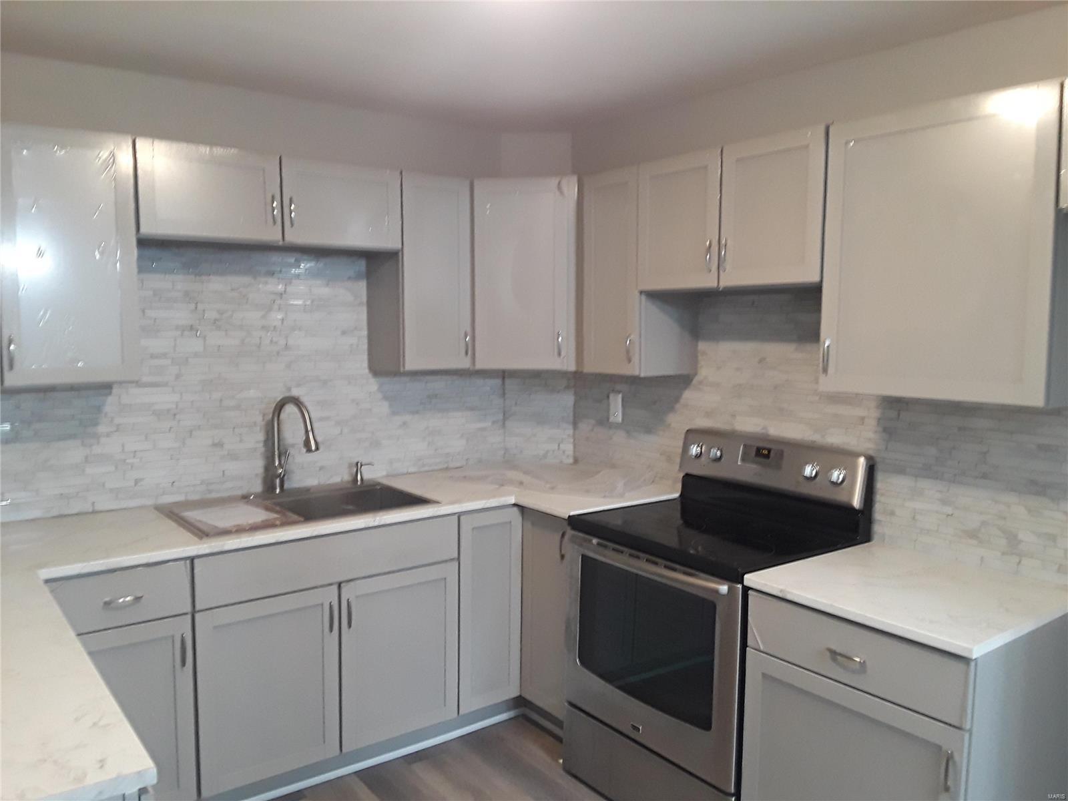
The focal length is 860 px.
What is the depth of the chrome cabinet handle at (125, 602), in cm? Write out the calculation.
Opposite edges: (102, 605), (142, 598)
Actual size: about 11.6 cm
Size in pixels = sqrt((142 - 102)^2 + (605 - 598)^2) = 41 px
Distance = focal length * actual size / size in pixels = 860 * 11.6 / 41 = 243.3 cm
